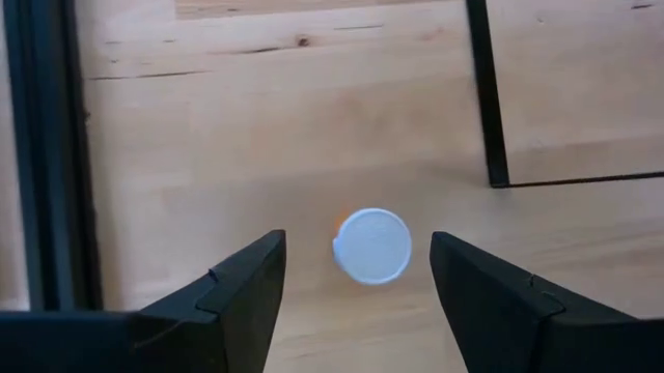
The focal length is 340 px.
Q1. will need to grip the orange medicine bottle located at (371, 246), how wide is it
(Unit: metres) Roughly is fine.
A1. 0.03 m

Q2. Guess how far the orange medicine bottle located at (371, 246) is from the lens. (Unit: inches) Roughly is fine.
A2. 5 in

